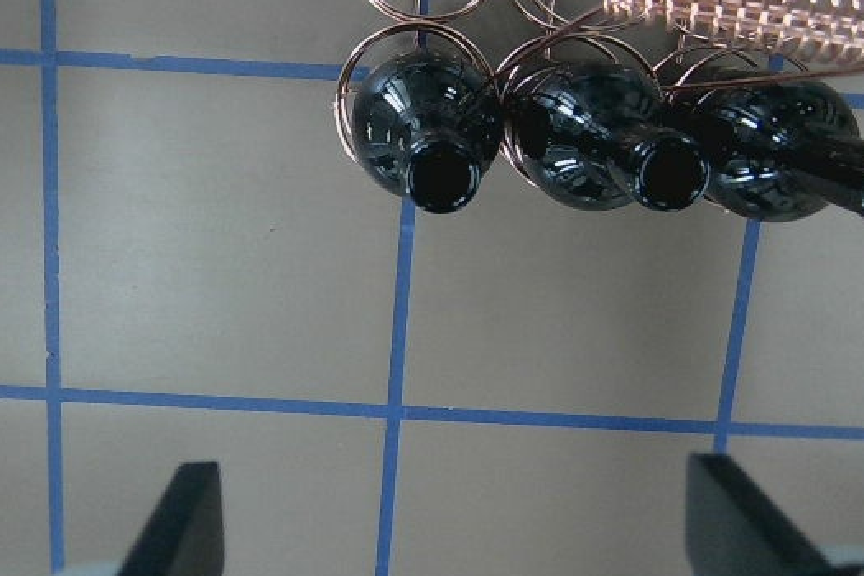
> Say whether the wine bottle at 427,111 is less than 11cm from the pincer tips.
No
